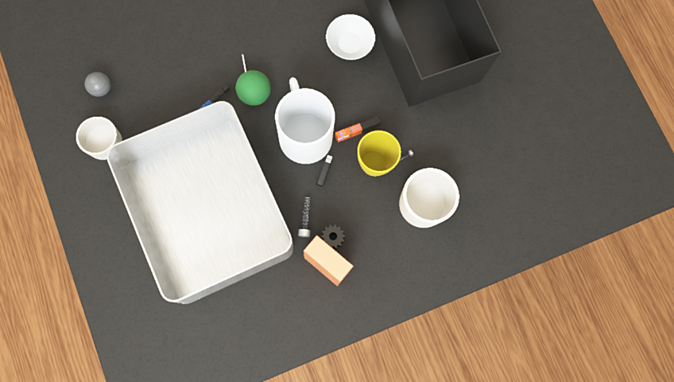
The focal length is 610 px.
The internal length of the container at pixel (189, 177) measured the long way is 0.248 m.
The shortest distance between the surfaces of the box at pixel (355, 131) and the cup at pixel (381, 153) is 0.031 m.
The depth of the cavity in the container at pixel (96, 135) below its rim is 0.030 m.
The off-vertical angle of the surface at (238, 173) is 90°.
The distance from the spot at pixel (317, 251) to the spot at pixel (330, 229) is 0.096 m.
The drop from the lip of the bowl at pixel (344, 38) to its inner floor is 0.022 m.
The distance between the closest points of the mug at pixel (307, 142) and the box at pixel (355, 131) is 0.005 m.
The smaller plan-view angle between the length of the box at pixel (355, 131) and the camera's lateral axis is 22°.
